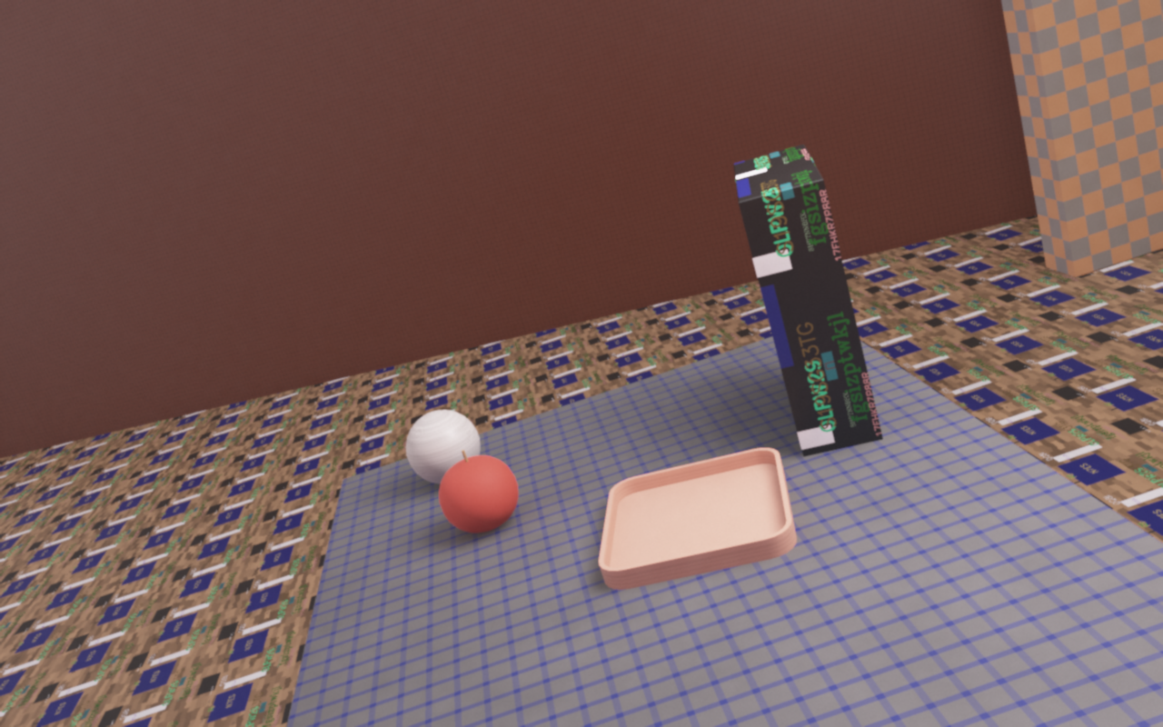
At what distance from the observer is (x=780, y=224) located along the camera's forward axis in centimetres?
74.3

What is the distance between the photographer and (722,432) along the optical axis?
0.890m

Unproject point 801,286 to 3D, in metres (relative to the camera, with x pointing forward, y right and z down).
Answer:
(0.757, 0.157, -0.055)

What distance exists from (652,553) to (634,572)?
0.036 metres

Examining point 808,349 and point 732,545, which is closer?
point 732,545

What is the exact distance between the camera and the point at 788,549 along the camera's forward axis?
683 millimetres

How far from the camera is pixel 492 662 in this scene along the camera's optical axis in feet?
2.185

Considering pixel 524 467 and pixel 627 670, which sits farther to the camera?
pixel 524 467

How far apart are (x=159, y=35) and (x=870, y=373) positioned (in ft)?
11.260

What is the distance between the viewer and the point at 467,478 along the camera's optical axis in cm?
82.0

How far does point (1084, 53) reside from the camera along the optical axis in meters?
2.586

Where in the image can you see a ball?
[441,443]

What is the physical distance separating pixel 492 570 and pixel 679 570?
158mm

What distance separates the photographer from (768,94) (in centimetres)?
336.3

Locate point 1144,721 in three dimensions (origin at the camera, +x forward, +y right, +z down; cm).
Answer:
(46.6, 24.7, 15.7)

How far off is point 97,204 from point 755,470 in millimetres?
3751

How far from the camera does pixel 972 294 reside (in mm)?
2859

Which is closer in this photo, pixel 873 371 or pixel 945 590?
pixel 945 590
